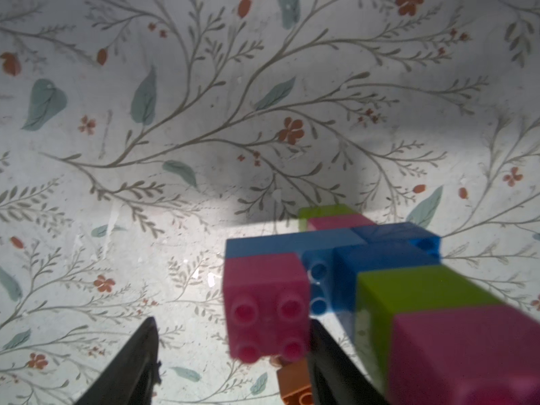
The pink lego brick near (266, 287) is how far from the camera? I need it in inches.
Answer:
Close to 3 in.
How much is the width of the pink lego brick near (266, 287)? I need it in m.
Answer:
About 0.03 m across.
